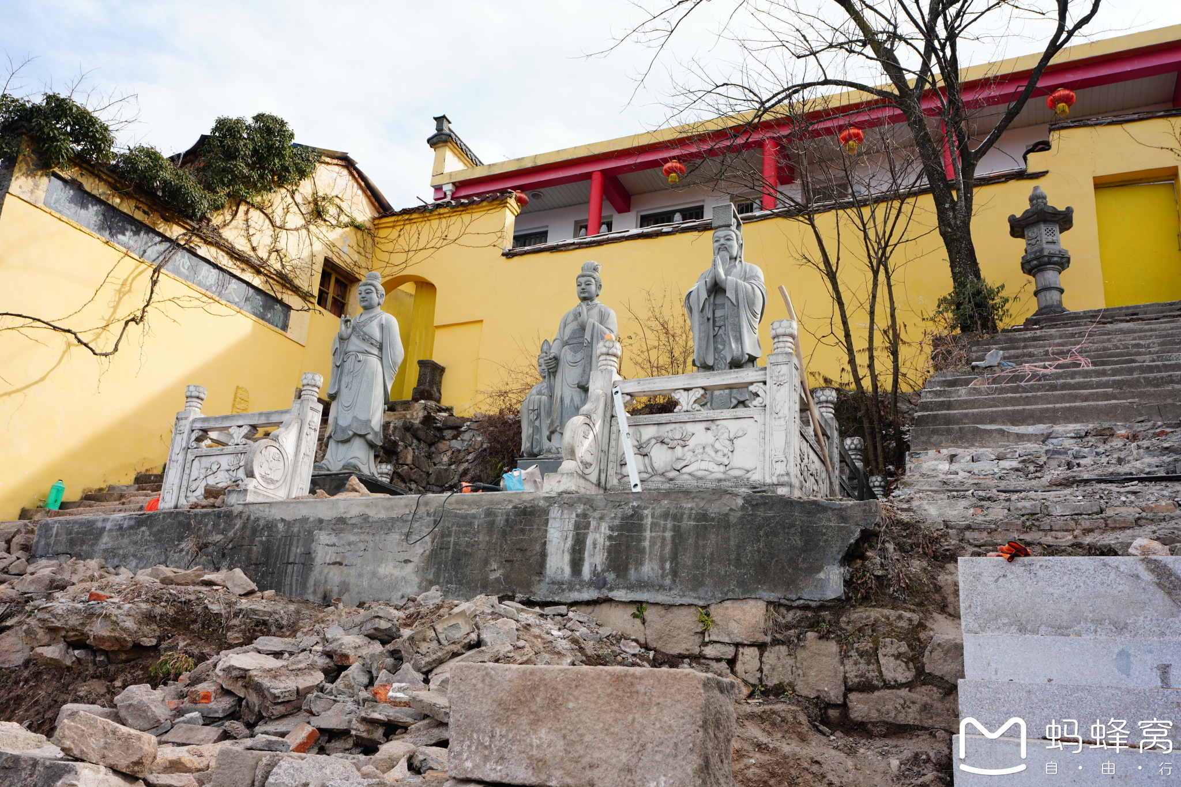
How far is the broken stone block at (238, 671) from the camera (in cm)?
449.2
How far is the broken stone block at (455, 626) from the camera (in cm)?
449.2
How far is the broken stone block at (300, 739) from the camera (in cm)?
379.9
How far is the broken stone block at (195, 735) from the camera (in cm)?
412.1
